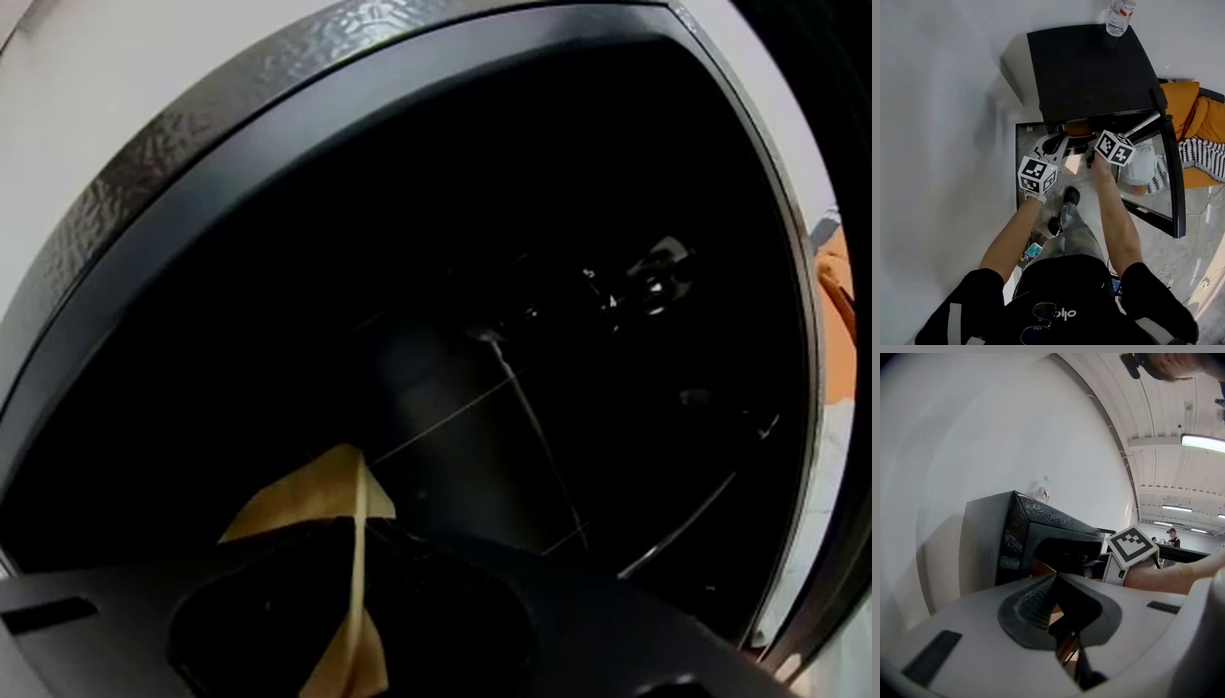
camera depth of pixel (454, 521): 36.7 cm
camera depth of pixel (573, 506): 40.5 cm
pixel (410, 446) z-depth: 35.7 cm
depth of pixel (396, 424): 35.4 cm
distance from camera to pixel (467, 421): 36.9 cm
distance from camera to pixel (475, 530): 37.4 cm
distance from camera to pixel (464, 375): 36.7 cm
